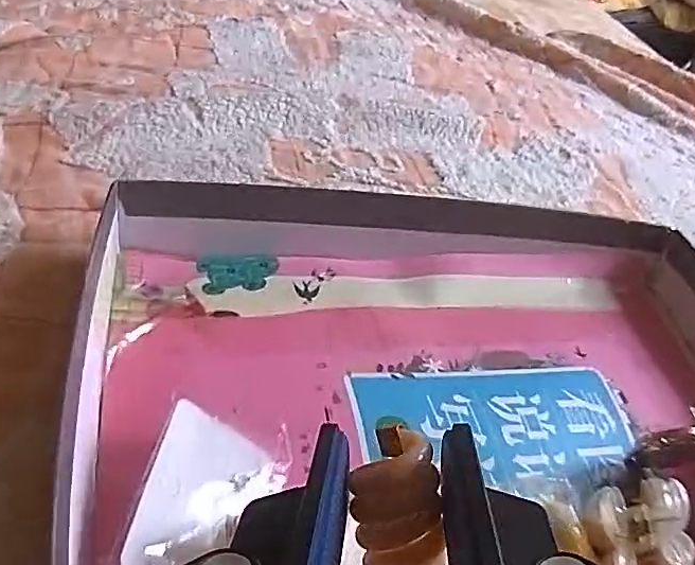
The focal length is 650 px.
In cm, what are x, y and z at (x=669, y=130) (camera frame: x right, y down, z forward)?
(31.5, -15.1, 57.7)

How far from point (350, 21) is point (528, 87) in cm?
18.0

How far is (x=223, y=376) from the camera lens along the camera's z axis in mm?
244

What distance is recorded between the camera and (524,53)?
0.639 meters

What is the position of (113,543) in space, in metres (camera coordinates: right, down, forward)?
(-0.072, 0.078, 0.178)

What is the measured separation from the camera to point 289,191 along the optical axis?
0.288 metres

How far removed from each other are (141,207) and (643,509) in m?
0.233

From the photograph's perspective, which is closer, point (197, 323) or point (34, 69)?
point (197, 323)

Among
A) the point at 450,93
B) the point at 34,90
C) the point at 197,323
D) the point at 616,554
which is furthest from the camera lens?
the point at 450,93

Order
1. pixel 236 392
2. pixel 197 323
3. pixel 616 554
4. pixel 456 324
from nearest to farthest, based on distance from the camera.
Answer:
pixel 616 554 → pixel 236 392 → pixel 197 323 → pixel 456 324

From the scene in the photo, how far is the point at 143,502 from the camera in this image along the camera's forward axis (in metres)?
0.176

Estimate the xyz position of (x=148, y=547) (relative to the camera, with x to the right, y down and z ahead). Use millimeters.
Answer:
(-56, 73, 166)

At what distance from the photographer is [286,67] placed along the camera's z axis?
480 millimetres

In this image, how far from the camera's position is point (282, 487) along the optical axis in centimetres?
20.9

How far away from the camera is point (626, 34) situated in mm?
863

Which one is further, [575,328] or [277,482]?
[575,328]

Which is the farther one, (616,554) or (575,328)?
(575,328)

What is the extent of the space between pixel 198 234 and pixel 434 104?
0.270 m

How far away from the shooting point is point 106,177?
325 millimetres

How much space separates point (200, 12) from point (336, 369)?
1.367 ft

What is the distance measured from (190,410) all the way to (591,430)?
0.163 meters

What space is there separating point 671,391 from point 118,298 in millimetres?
259

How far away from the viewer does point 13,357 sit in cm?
22.7
